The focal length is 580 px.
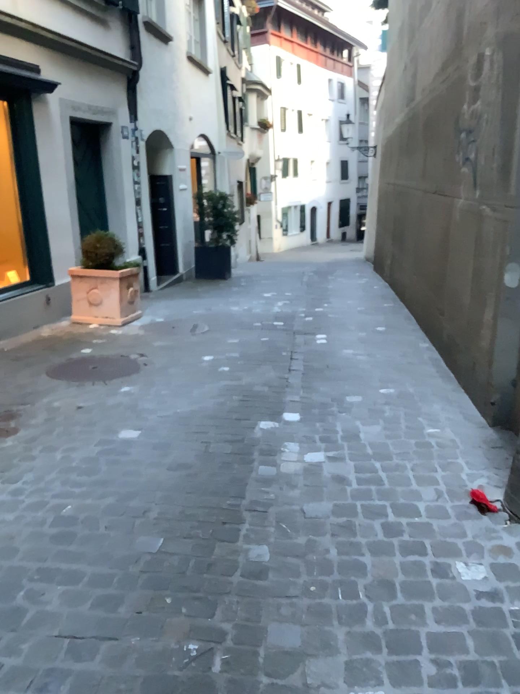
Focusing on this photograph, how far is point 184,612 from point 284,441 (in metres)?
1.36

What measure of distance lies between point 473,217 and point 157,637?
2.72 m

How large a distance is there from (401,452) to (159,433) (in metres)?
1.26

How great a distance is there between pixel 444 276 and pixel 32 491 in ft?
10.3

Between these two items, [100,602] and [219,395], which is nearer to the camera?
[100,602]

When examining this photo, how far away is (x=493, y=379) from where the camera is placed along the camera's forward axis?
9.70 feet

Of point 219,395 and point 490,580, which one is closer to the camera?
point 490,580

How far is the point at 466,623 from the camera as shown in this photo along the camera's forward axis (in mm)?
1683

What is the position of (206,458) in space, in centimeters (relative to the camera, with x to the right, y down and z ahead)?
(-26, 58, 282)

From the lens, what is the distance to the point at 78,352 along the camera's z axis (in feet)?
15.5

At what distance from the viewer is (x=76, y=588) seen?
6.08 feet

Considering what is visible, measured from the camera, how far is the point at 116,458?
9.20 ft

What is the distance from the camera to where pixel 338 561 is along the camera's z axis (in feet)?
6.55

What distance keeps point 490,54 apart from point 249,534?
270 cm

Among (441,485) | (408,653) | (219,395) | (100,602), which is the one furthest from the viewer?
(219,395)

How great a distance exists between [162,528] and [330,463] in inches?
35.5

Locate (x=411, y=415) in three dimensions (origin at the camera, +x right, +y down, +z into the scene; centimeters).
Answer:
(86, 43, 327)

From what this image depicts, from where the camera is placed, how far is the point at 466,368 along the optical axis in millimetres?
3383

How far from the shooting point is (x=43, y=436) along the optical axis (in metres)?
3.07

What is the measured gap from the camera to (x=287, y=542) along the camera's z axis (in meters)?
2.13

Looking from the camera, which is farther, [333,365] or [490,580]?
[333,365]

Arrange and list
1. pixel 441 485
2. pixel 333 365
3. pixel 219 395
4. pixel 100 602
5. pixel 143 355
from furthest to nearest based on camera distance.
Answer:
pixel 143 355
pixel 333 365
pixel 219 395
pixel 441 485
pixel 100 602

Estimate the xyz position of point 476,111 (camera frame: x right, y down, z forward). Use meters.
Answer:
(1.23, -1.28, 3.26)
